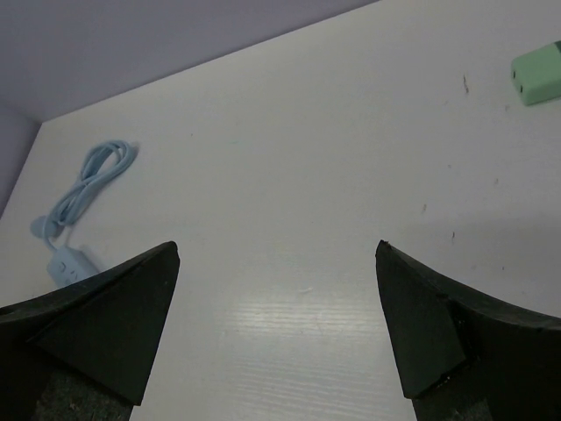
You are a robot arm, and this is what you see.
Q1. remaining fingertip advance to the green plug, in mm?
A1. 195

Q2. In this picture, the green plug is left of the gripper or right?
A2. right

